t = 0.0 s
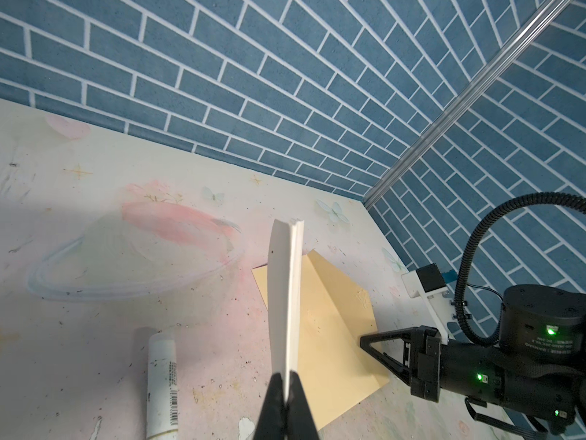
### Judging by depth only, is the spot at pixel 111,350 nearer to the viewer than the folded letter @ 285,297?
No

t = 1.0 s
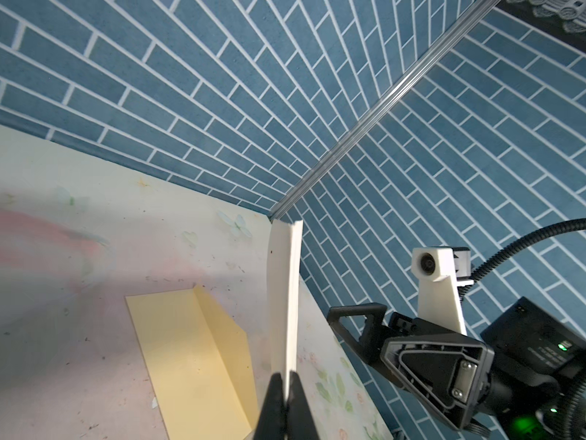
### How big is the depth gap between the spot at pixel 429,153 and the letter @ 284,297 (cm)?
About 65.2 cm

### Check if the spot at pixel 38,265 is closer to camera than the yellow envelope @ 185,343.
Yes

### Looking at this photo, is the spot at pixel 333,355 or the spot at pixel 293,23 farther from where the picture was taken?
The spot at pixel 333,355

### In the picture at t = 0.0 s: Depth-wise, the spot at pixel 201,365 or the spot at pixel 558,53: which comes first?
The spot at pixel 201,365

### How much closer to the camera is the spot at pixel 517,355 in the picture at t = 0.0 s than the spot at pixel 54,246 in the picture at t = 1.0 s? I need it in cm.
4.7 cm

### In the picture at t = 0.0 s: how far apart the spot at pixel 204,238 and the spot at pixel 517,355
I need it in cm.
About 40.2 cm

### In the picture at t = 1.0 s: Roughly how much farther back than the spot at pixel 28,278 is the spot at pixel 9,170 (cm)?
About 6.1 cm

